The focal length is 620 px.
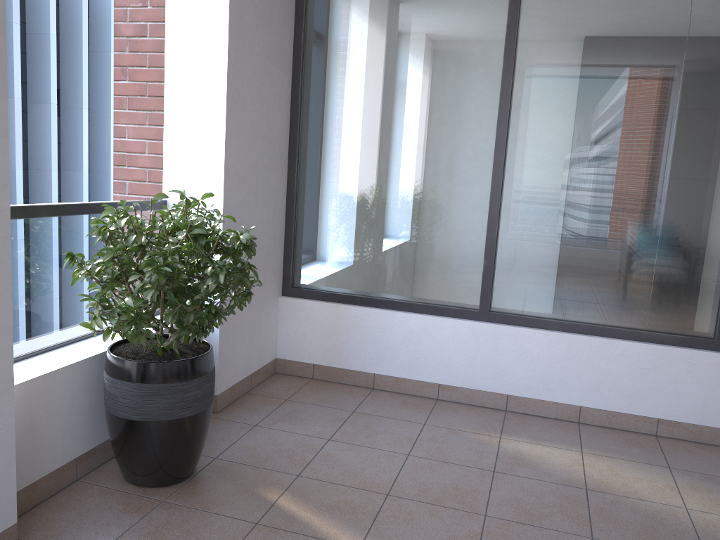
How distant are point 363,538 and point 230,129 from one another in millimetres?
1997

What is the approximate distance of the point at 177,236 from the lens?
8.35 feet

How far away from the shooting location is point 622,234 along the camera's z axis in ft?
11.0

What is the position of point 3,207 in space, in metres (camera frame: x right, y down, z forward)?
(-1.07, -0.19, 1.87)

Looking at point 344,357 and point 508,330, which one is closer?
point 508,330

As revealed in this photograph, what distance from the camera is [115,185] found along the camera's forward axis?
10.8 ft

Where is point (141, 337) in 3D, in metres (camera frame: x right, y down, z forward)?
(-0.83, 0.25, 2.36)

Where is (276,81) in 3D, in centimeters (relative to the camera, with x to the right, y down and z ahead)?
(-48, -108, 357)

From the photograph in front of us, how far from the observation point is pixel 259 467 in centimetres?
274

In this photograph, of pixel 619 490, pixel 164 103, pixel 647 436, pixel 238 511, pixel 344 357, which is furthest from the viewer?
pixel 344 357

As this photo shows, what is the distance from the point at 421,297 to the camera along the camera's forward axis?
12.2 feet

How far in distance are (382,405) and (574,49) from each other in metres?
2.21

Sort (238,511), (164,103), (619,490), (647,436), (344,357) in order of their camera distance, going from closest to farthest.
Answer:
(238,511), (619,490), (164,103), (647,436), (344,357)

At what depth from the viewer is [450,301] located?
12.1 feet

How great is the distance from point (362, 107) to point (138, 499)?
2.41m

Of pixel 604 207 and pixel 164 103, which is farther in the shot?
pixel 604 207

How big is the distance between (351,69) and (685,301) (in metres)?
2.27

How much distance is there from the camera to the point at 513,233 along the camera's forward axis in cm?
353

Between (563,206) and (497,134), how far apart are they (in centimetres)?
54

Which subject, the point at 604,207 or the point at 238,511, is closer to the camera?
the point at 238,511

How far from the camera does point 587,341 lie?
11.2ft

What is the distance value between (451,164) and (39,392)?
2.38m

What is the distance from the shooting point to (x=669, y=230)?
3.30 metres
